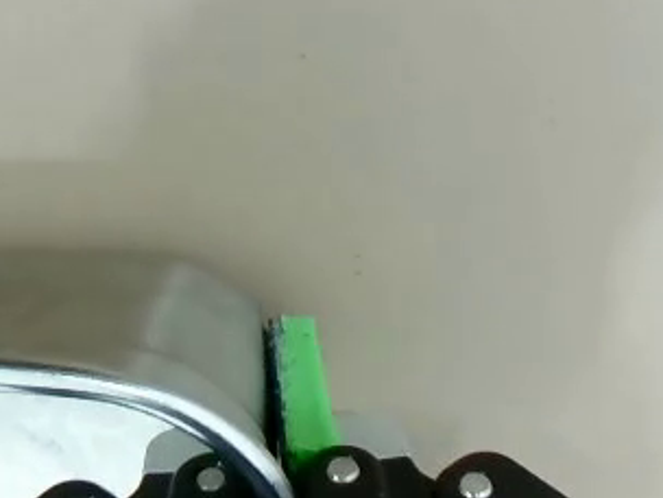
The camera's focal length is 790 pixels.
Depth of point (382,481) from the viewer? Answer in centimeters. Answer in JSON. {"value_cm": 10.4}
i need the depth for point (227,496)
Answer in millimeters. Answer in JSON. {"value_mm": 103}
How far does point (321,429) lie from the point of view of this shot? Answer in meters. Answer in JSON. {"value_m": 0.121}
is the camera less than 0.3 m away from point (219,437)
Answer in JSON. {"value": true}
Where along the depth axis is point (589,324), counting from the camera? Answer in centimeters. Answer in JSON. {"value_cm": 15.4}
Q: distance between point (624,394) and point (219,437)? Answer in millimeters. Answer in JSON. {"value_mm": 97}
